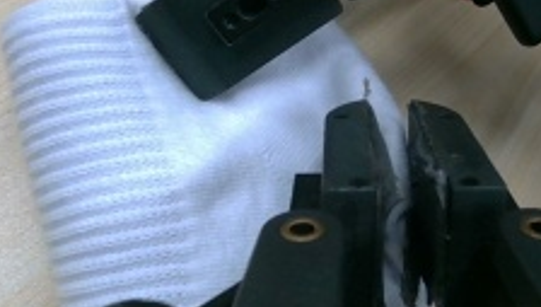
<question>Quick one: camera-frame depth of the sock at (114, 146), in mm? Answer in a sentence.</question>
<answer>The distance between the lens and the sock at (114, 146) is 115 mm.</answer>
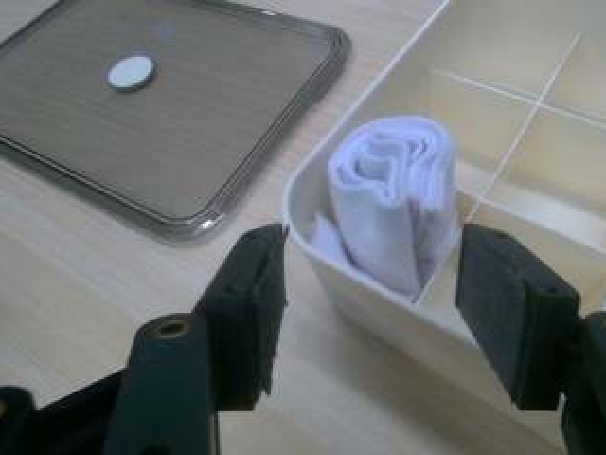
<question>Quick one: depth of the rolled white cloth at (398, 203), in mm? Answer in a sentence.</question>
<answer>The distance between the lens and the rolled white cloth at (398, 203) is 138 mm.</answer>
